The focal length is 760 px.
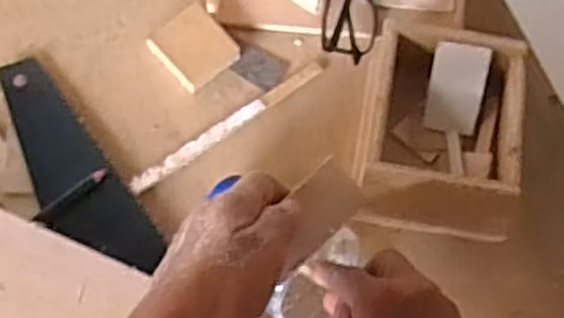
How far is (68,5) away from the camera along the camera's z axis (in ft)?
1.799

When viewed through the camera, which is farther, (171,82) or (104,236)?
(171,82)

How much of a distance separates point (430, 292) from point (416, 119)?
15.2cm

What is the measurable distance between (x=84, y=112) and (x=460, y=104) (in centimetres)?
24.8

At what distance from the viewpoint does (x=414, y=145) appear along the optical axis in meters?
0.489

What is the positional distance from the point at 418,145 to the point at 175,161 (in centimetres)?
15.8

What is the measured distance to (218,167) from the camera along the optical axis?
0.498 m

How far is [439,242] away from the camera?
48.0 cm

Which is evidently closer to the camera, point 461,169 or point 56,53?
point 461,169

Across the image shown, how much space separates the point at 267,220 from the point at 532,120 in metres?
0.245

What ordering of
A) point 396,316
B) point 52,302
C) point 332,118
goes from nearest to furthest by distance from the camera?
point 396,316
point 52,302
point 332,118

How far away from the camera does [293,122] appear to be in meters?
0.508

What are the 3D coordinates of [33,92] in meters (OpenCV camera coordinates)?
(-0.168, -0.045, 0.519)

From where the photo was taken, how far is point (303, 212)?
1.249 feet

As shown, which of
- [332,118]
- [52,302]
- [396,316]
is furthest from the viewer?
[332,118]

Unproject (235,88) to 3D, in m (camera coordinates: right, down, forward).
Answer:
(-0.032, -0.048, 0.522)

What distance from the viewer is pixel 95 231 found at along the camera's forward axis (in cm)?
47.0

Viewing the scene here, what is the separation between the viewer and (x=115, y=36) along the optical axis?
0.539 m

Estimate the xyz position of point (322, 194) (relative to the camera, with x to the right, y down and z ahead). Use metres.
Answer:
(0.021, 0.018, 0.384)

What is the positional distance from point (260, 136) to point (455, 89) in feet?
0.424

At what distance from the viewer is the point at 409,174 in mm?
437

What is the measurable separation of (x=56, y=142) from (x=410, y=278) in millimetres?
256

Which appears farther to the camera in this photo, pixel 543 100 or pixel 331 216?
pixel 543 100
